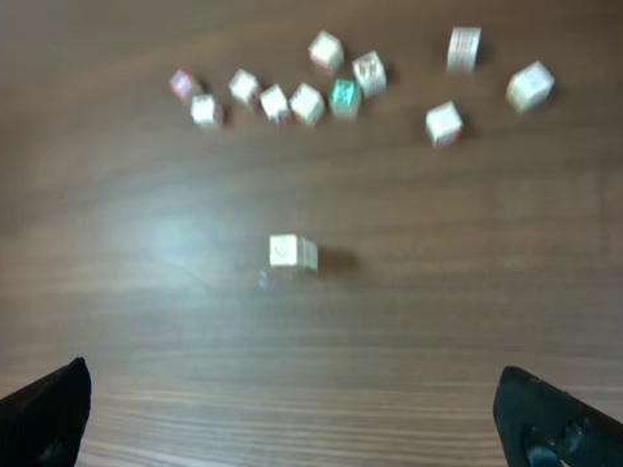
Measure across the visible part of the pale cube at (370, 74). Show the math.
Real span ≈ 4.9 cm
Edges: (362, 56), (379, 92)
Span in the image = √((379 - 362)² + (92 - 56)²) = 40 px
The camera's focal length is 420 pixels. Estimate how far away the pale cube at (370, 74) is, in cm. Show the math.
Depth = focal length × real span / span in the image = 420 × 4.9 / 40 = 51.5 cm
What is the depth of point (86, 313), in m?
0.615
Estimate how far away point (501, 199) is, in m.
0.469
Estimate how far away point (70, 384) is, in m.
0.088
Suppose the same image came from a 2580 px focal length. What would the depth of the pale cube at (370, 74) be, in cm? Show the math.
Depth = focal length × real span / span in the image = 2580 × 4.9 / 40 = 316.1 cm
